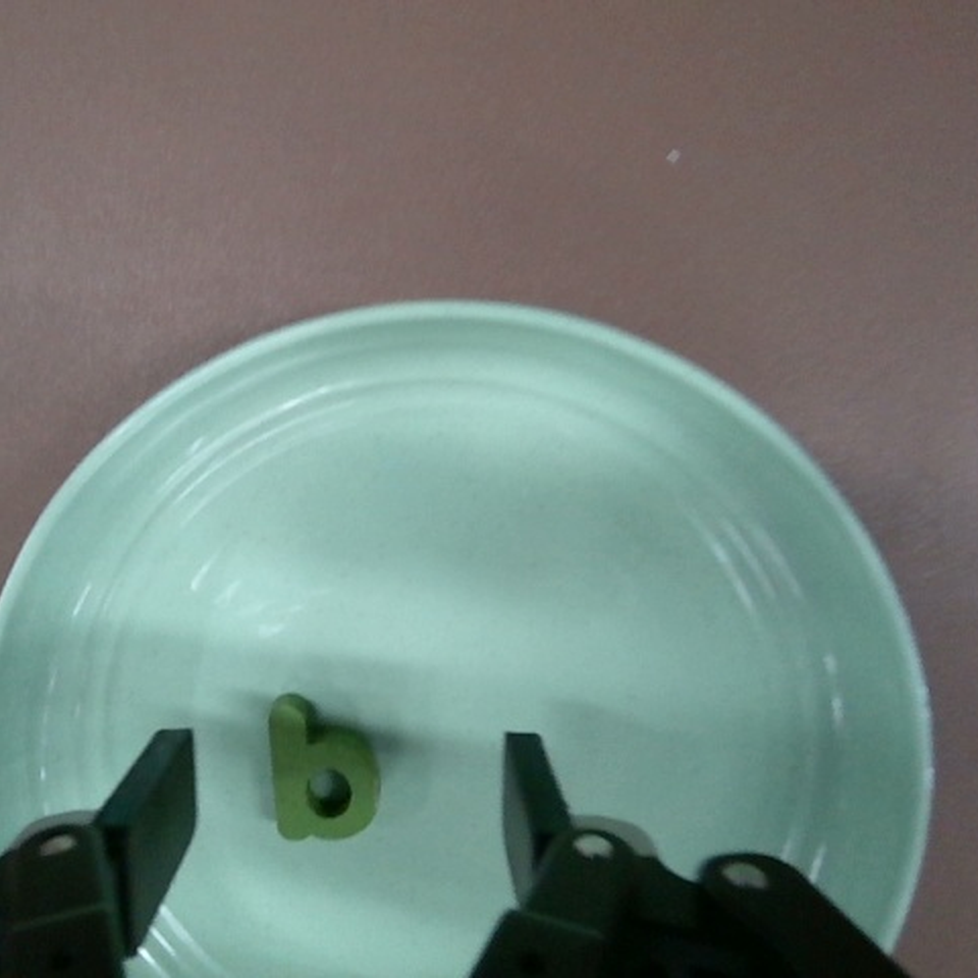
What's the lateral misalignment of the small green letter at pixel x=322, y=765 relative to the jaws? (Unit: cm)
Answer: 0.6 centimetres left
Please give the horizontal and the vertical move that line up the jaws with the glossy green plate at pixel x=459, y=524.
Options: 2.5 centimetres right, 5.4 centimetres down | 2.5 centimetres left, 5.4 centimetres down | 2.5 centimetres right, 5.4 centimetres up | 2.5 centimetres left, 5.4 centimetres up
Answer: 2.5 centimetres right, 5.4 centimetres up
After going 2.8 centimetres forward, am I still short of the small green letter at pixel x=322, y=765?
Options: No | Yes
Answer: No
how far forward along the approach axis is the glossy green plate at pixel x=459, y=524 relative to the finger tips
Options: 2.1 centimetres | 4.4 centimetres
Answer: 2.1 centimetres
